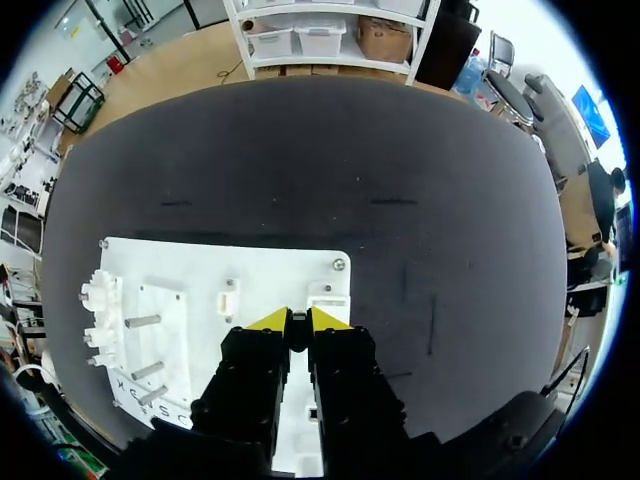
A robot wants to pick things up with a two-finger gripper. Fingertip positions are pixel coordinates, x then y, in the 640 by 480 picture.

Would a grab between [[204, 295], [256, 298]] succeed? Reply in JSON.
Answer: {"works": true}

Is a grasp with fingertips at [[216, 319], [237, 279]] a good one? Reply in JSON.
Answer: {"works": true}

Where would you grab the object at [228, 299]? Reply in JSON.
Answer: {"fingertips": [[211, 300], [249, 305]]}

